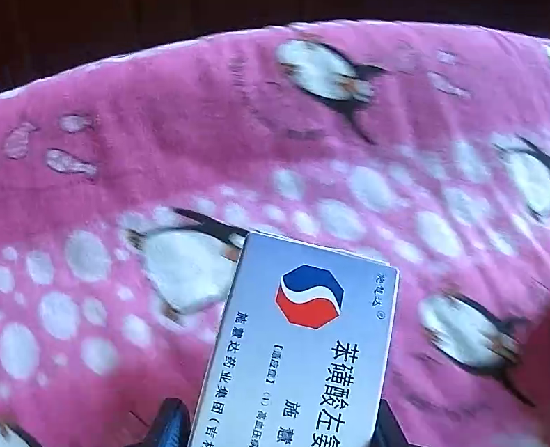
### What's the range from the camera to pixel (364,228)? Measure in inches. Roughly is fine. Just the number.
7

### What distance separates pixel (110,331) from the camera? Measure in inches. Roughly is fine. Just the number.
6

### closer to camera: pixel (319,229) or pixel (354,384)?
pixel (354,384)

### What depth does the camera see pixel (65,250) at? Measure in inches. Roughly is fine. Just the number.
7

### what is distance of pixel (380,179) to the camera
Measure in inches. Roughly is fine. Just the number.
8

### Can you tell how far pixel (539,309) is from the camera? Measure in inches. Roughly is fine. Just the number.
7

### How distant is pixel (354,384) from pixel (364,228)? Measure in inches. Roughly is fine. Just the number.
4

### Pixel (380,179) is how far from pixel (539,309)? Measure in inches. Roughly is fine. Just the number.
4

